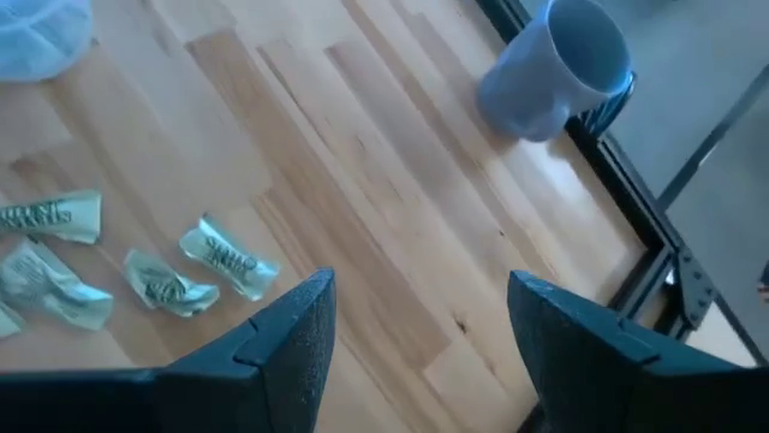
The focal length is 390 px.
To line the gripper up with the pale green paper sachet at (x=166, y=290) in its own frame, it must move 6 cm down.
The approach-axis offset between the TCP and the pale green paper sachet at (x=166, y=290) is 10 cm.
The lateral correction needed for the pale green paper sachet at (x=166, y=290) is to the left.
